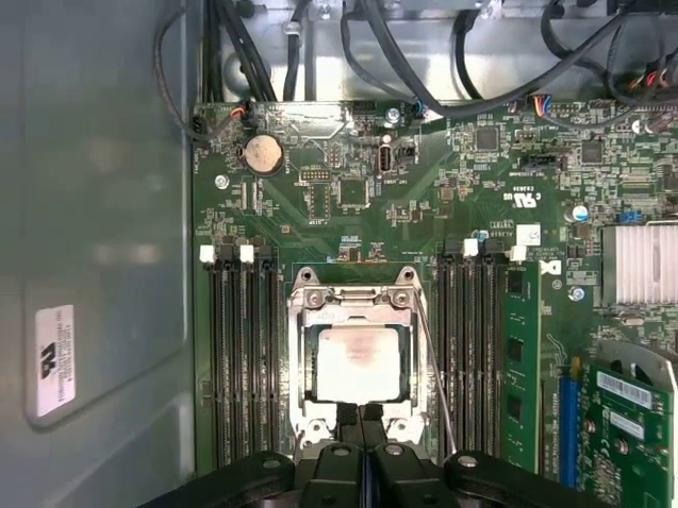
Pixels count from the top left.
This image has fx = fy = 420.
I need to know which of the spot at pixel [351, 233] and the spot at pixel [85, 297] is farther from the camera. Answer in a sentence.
Of the two, the spot at pixel [351, 233] and the spot at pixel [85, 297], the farther is the spot at pixel [351, 233].
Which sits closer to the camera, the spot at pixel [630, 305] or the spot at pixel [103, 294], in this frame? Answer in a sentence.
Between the spot at pixel [630, 305] and the spot at pixel [103, 294], the one more in the foreground is the spot at pixel [103, 294].
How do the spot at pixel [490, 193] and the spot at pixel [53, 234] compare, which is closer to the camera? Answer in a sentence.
Comparing the spot at pixel [490, 193] with the spot at pixel [53, 234], the nearer to the camera is the spot at pixel [53, 234].
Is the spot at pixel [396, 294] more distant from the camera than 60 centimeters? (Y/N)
N
